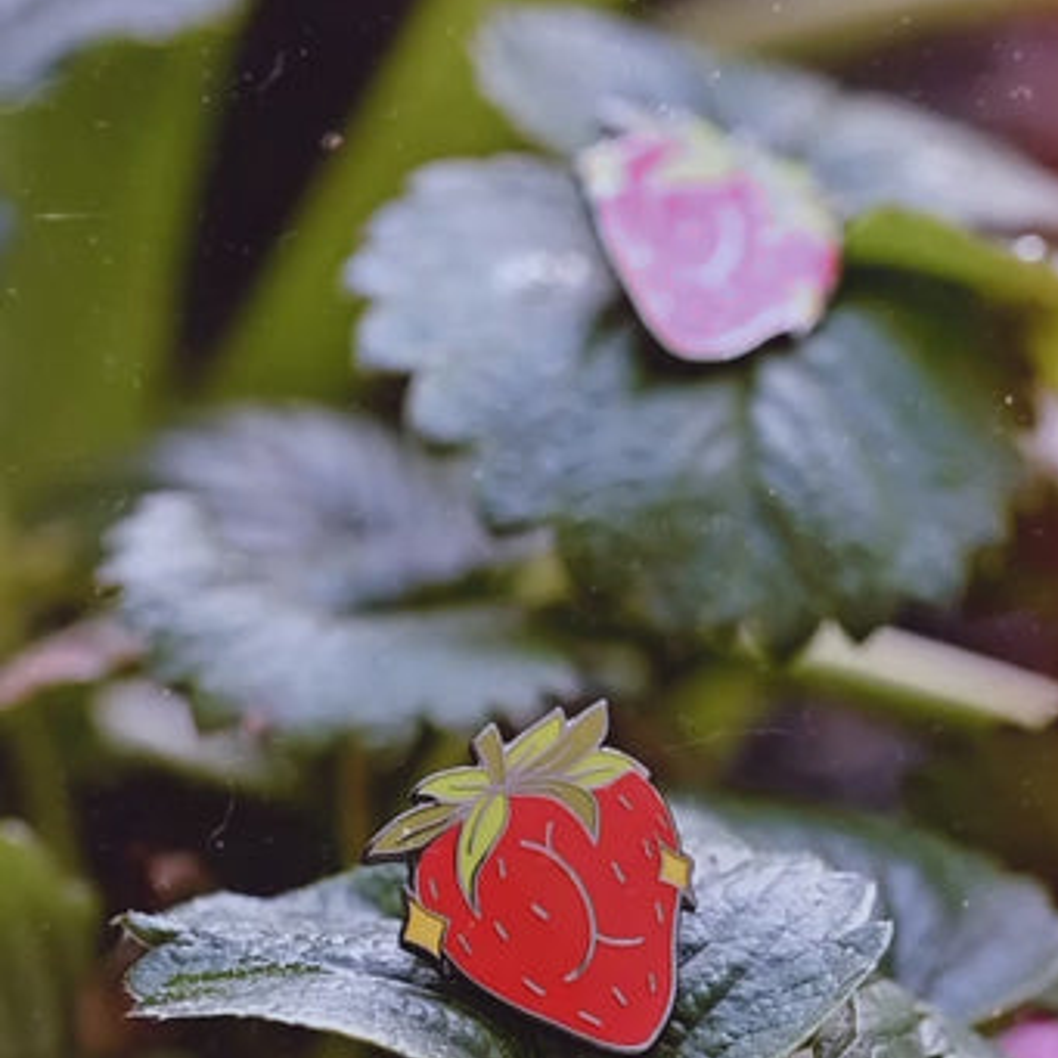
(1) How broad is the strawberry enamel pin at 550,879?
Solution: Approximately 30 mm.
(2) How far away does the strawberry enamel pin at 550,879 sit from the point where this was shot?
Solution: Approximately 286 mm.
